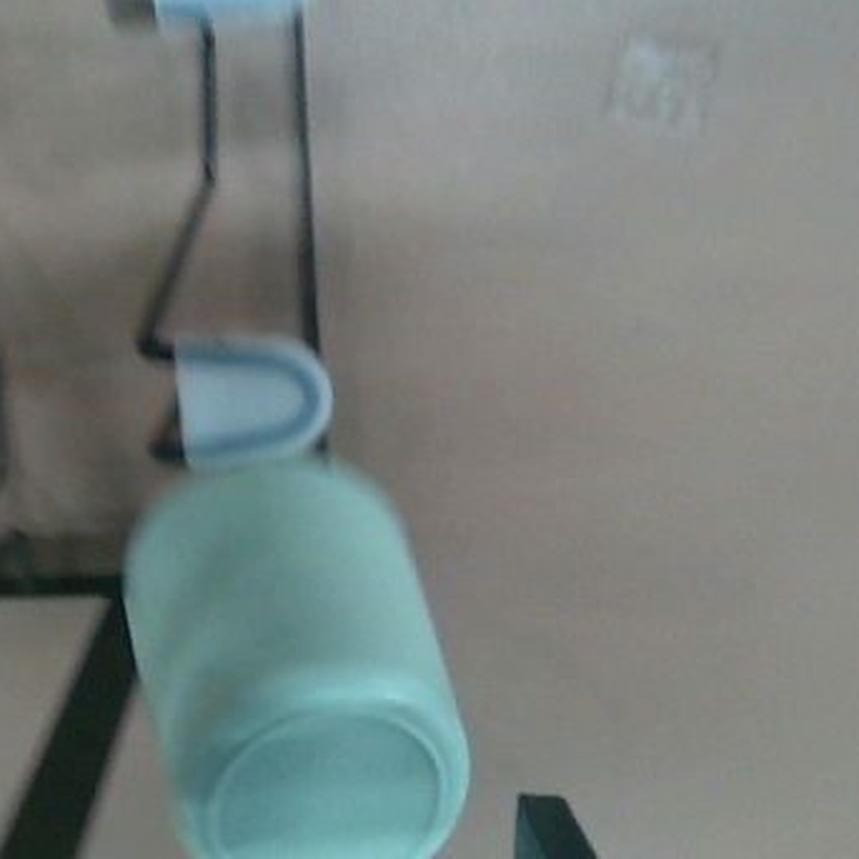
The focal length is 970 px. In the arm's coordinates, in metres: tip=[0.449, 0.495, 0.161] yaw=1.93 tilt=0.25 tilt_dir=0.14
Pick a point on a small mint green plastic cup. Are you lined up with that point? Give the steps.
Small mint green plastic cup: pixel (286, 652)
Where the gripper would land: (247, 753)
Gap right in the image ≈ 0.007 m
Gap up in the image ≈ 0.016 m
Image right, in the arm's axes = (cos(yaw), sin(yaw)) = (cos(1.93), sin(1.93)) = (-0.352, 0.936)
Image up, in the arm's axes = (-sin(yaw), cos(yaw)) = (-0.936, -0.352)
Move = gap right × image right + gap up × image up = 0.007 × (-0.352, 0.936) + 0.016 × (-0.936, -0.352) = (-0.017, 0.001) m
Goal = tip + move = (0.449, 0.495) + (-0.017, 0.001) = (0.432, 0.496) m
Length of the move = √((-0.017)² + 0.001²) = 0.017 m
Lined up (within 0.02 m)? 0.017 < 0.02, so yes
